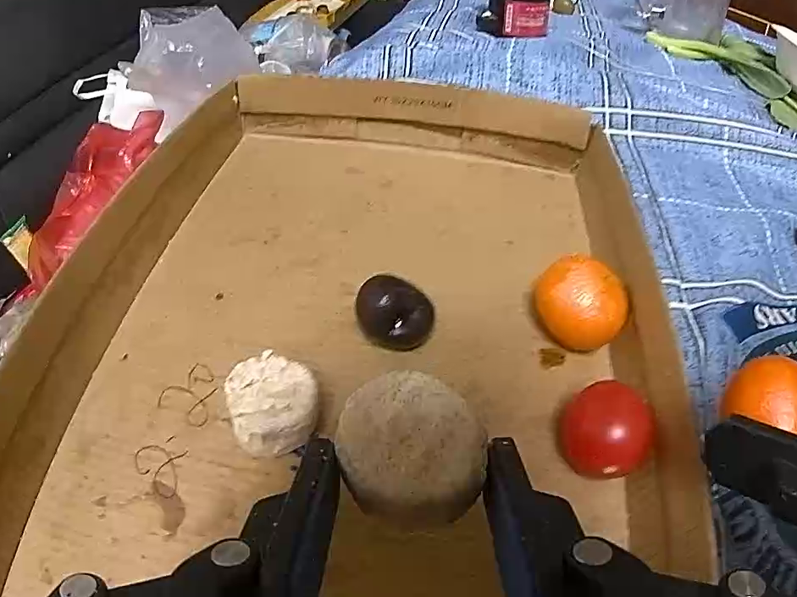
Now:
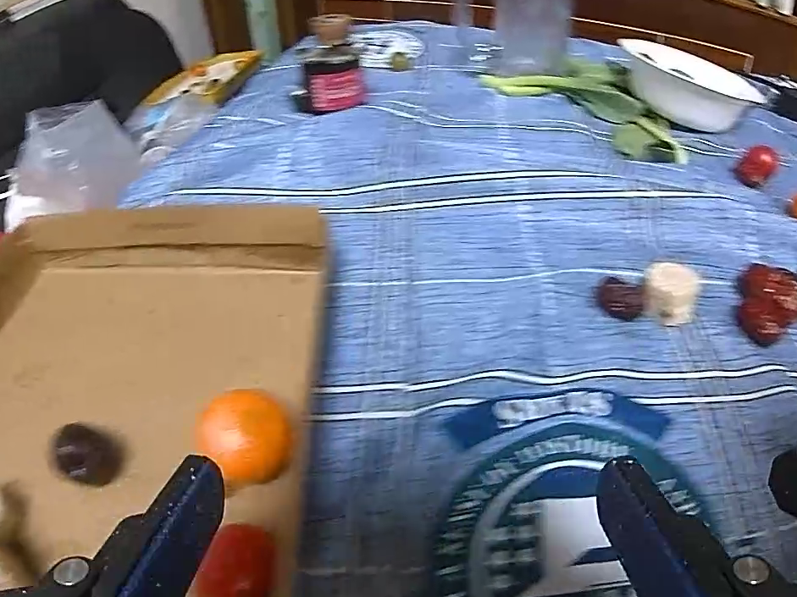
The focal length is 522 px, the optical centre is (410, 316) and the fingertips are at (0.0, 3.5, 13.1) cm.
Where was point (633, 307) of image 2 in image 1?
out of view
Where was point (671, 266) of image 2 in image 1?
out of view
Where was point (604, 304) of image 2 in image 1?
out of view
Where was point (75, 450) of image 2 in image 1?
[397, 304]
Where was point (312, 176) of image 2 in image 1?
[540, 89]
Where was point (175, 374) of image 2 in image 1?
[461, 246]
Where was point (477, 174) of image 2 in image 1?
[686, 115]
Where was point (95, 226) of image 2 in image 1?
[328, 93]
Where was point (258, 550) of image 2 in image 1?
[638, 406]
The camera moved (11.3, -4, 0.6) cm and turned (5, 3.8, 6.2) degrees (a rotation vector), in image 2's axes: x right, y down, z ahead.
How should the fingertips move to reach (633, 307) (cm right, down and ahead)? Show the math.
Same point in image 1: out of view, so can't triangulate
Estimated depth ≈ 24.5 cm
Right of the camera ≈ 11.2 cm
Down from the camera ≈ -0.4 cm
Offset = (right, down, depth) − fingertips = (11.2, -0.4, 24.5) − (0.0, 3.5, 13.1) = (11.2, -3.9, 11.4) cm
Between the fingers? no
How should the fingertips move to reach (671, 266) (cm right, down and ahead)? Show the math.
Same point in image 1: out of view, so can't triangulate
Estimated depth ≈ 25.3 cm
Right of the camera ≈ 13.9 cm
Down from the camera ≈ -2.7 cm
Offset = (right, down, depth) − fingertips = (13.9, -2.7, 25.3) − (0.0, 3.5, 13.1) = (13.9, -6.2, 12.2) cm
Between the fingers? no
